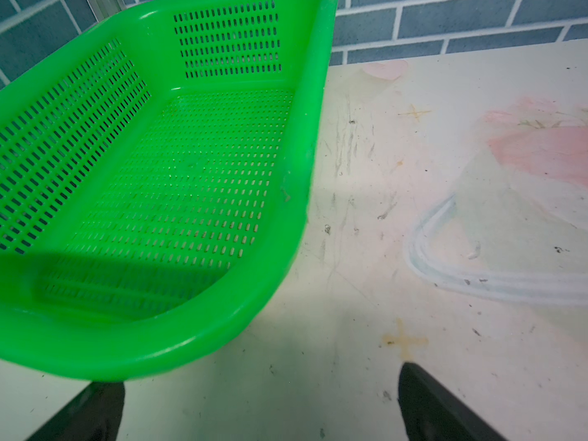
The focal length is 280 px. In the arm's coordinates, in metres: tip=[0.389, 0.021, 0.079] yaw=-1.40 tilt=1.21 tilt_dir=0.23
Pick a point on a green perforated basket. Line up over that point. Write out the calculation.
Green perforated basket: at (89, 229)
Where the gripper would land: (277, 414)
Offset right in the image ~ -0.164 m
Offset up in the image ~ 0.136 m
Image right, in the arm's axes = (cos(yaw), sin(yaw)) = (cos(-1.40), sin(-1.40)) = (0.170, -0.985)
Image up, in the arm's axes = (-sin(yaw), cos(yaw)) = (0.985, 0.170)
Move = offset right * image right + offset up * image up = -0.164 * (0.170, -0.985) + 0.136 * (0.985, 0.170) = (0.106, 0.185) m
New position = tip + move = (0.389, 0.021) + (0.106, 0.185) = (0.495, 0.206) m
Length of the move = sqrt(0.106**2 + 0.185**2) = 0.213 m
Lined up already (within 0.02 m)? 0.213 >= 0.02, so no
